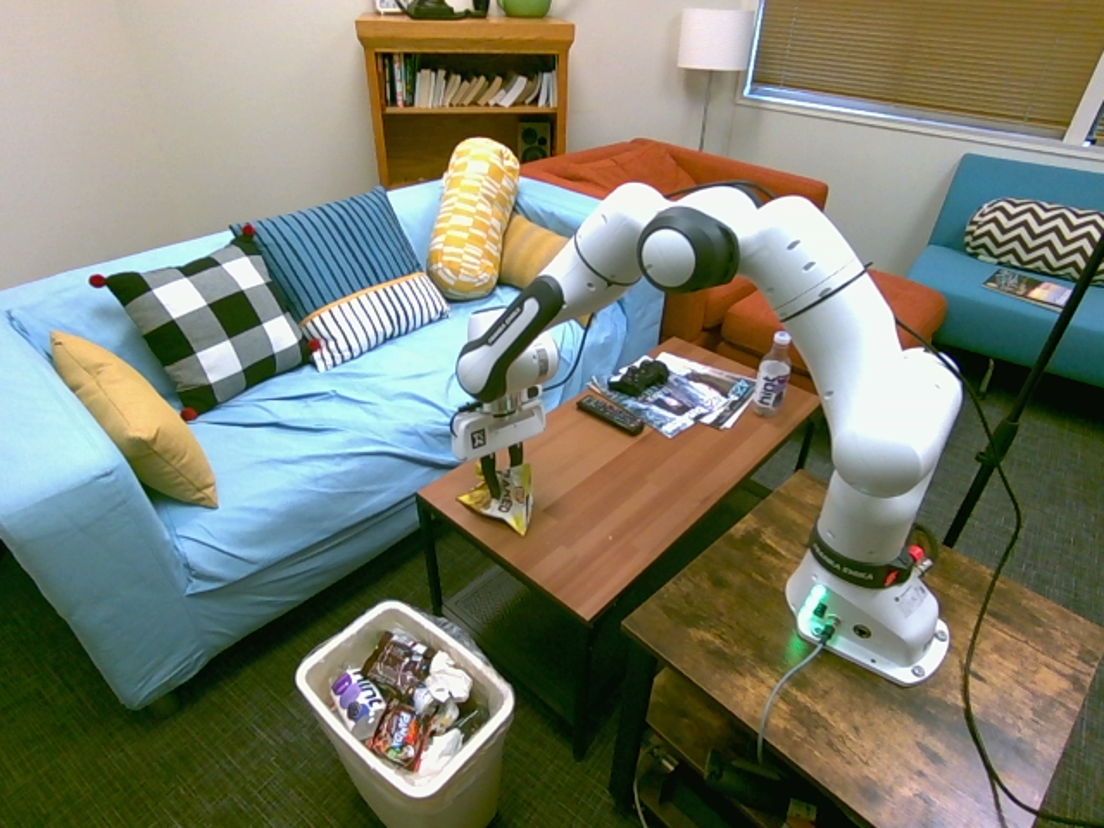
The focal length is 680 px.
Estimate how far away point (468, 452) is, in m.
1.188
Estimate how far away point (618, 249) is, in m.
0.904
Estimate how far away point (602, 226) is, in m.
0.907
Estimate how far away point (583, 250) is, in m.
0.940
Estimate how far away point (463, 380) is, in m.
1.073
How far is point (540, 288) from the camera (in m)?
0.958
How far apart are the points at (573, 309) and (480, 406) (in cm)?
31.2
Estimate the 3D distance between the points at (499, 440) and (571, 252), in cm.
41.3
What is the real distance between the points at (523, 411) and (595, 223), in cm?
44.3
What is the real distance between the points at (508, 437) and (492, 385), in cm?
21.6
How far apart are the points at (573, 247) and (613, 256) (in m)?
0.065
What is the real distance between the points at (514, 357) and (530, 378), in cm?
9.0
